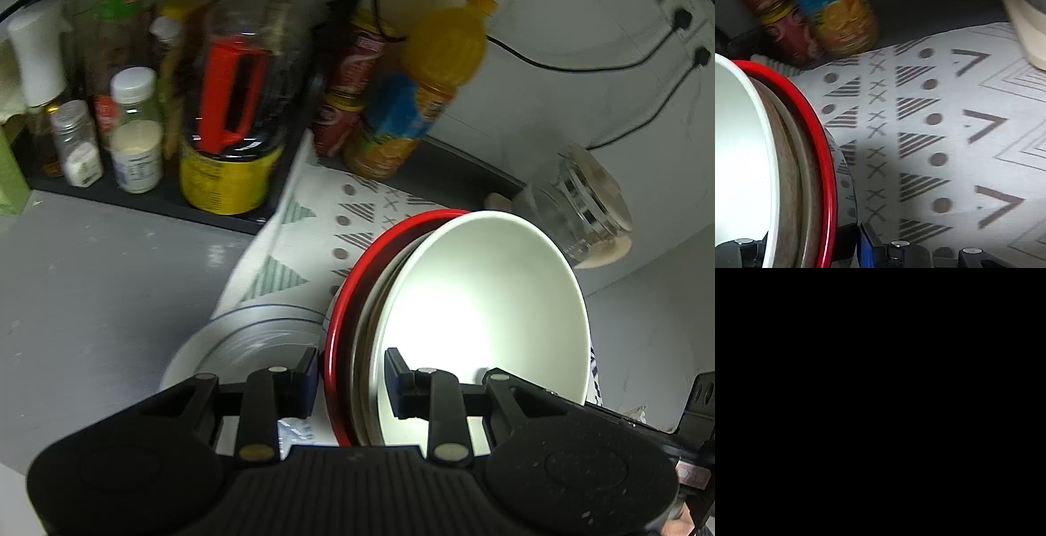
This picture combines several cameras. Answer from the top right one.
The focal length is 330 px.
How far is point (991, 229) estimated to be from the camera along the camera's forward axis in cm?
25.7

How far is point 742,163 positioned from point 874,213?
15.8 centimetres

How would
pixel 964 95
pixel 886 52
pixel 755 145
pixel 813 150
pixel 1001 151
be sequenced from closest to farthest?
pixel 813 150 → pixel 755 145 → pixel 1001 151 → pixel 964 95 → pixel 886 52

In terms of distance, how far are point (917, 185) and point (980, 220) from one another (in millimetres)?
68

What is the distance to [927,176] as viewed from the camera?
304 mm

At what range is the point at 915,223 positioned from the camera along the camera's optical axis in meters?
0.281

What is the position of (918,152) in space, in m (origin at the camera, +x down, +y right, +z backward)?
(0.017, 0.037, -0.322)

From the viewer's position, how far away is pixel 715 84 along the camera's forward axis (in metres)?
0.147

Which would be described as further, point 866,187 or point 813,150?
point 866,187

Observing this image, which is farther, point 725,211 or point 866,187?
point 866,187

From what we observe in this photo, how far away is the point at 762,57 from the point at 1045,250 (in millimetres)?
376

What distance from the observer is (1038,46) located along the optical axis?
0.312 meters

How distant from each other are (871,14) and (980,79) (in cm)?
16.5

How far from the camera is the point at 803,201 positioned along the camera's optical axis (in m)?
0.107

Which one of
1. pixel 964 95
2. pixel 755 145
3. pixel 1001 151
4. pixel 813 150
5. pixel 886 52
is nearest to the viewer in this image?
pixel 813 150

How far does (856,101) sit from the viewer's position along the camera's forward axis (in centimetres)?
38.6

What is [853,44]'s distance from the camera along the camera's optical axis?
0.414 metres

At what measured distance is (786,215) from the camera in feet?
0.314

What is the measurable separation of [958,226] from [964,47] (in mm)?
204

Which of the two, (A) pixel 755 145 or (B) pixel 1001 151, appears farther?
(B) pixel 1001 151

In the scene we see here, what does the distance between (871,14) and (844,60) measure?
0.070 m

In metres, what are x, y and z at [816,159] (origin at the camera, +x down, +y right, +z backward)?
(0.009, -0.023, -0.118)

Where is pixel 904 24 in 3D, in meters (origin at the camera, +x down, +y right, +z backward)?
(-0.144, 0.035, -0.422)
